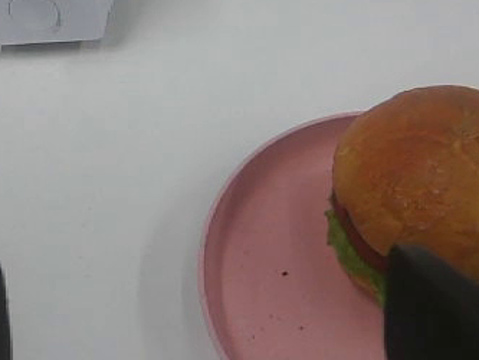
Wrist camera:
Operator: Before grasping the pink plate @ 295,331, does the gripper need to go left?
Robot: no
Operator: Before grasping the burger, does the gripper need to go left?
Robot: no
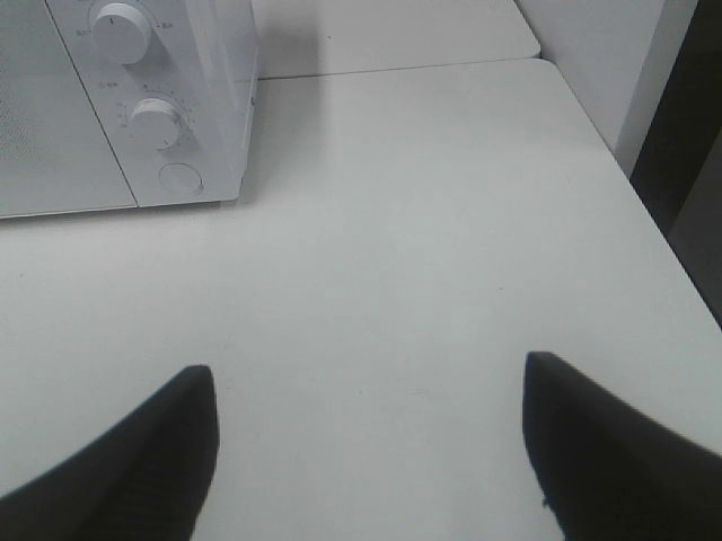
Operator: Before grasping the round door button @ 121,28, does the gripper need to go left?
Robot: yes
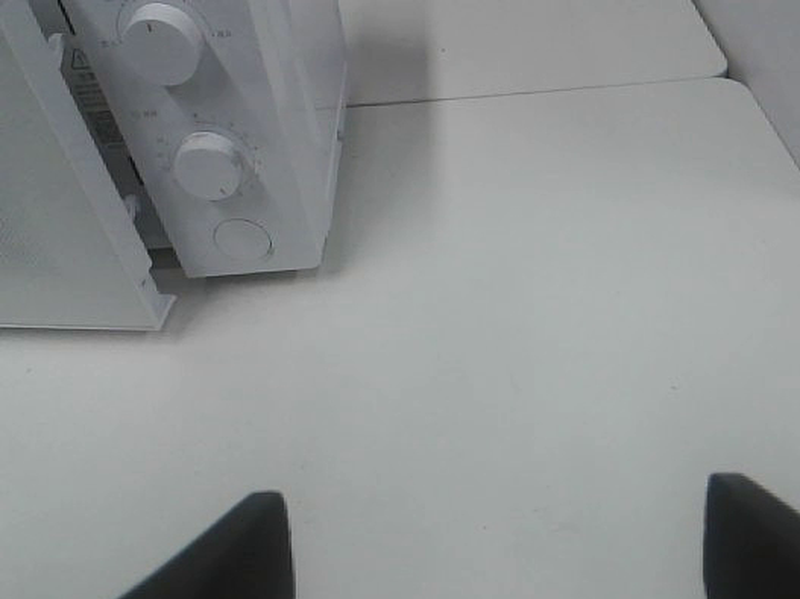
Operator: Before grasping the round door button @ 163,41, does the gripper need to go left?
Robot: yes
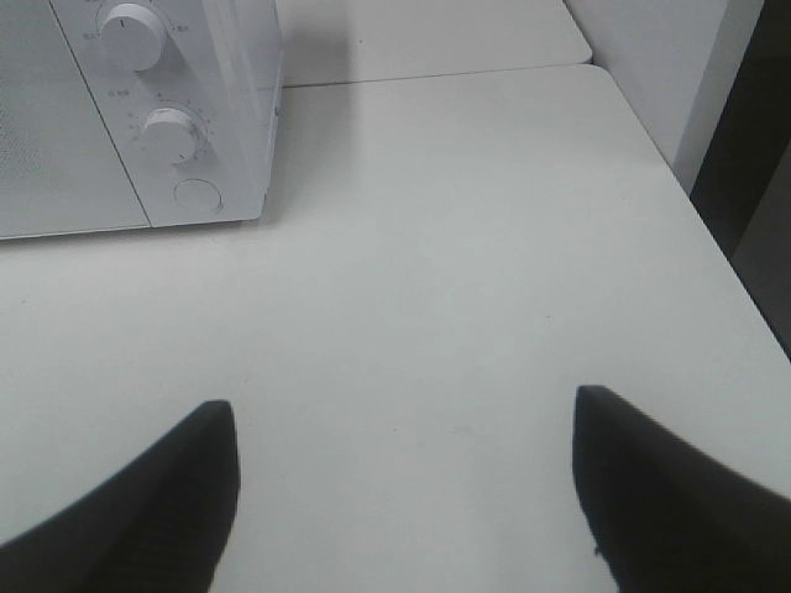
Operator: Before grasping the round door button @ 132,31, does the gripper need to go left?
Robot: yes
